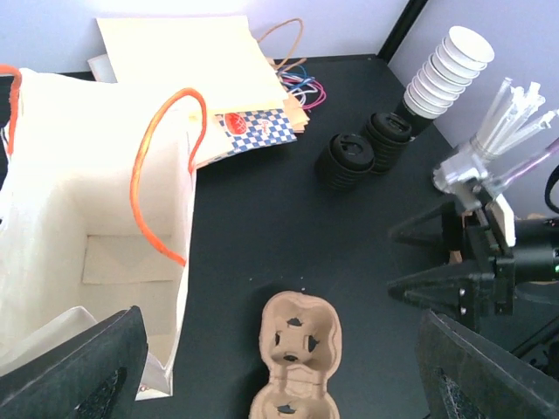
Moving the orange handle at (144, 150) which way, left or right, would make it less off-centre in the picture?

right

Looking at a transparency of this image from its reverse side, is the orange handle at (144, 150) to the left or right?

right

